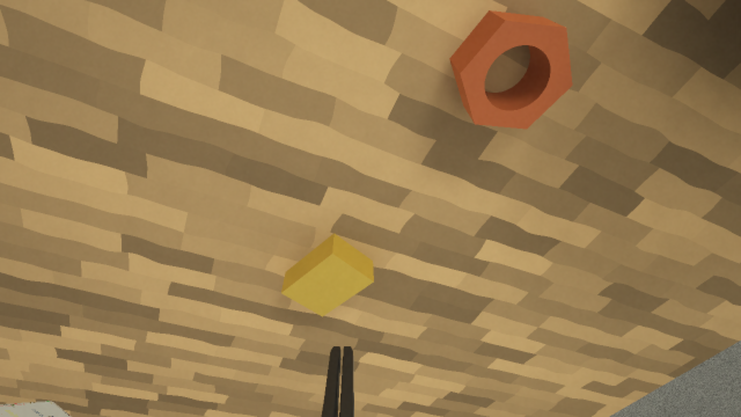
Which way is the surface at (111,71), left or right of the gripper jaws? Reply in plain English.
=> Horizontally, the surface at (111,71) is offset from the gripper to the left.
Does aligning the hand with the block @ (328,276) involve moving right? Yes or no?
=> no
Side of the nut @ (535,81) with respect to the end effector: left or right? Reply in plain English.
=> With respect to the fingers, the nut @ (535,81) is located on the right.
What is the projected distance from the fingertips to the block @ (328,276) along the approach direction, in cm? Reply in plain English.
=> Measured along the approach axis, the fingertips are short of the block @ (328,276) by 5.8 cm.
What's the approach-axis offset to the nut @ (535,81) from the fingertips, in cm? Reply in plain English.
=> To be level with the nut @ (535,81), the gripper must still advance 6.3 cm.
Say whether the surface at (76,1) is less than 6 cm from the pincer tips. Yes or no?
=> no
